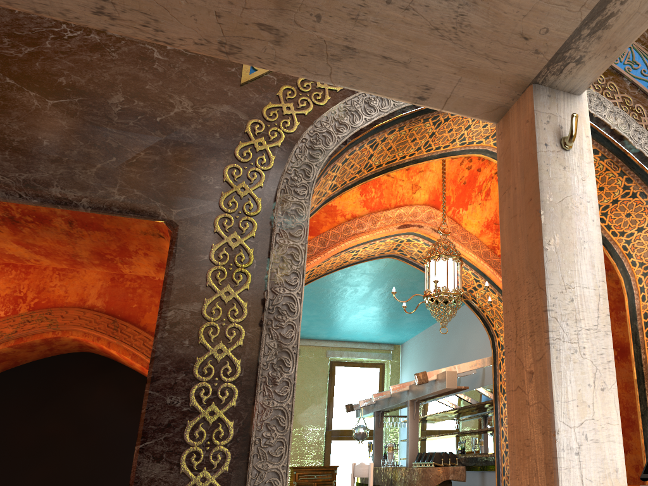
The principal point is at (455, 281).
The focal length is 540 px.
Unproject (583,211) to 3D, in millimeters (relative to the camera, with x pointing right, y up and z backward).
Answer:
(390, 212, -1635)

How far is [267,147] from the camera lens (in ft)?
11.7

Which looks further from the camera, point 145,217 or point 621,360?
point 621,360

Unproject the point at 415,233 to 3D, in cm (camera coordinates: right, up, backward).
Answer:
(-55, 68, -758)

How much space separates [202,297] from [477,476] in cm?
790

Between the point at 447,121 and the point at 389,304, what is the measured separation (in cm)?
694

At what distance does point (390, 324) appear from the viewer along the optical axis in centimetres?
1290

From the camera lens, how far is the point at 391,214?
23.8 feet

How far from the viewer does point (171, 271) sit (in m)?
3.12

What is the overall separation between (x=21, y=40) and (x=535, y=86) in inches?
129

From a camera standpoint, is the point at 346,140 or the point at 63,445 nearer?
the point at 346,140

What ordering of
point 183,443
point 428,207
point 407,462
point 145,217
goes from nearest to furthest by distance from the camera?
point 183,443 < point 145,217 < point 428,207 < point 407,462

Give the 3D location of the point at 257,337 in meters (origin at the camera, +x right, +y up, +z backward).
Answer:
(-1.16, -0.33, -3.20)

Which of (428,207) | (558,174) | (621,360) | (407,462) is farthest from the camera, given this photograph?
(407,462)

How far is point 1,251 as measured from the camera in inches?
140

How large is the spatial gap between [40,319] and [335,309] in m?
6.23

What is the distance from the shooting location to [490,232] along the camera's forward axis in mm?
7915

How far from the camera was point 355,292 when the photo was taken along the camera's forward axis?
1034cm

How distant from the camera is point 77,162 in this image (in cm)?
309

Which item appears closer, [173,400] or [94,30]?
[173,400]

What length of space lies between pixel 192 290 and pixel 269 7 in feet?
7.05

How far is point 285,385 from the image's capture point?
10.2 ft

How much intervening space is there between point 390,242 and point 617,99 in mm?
3766
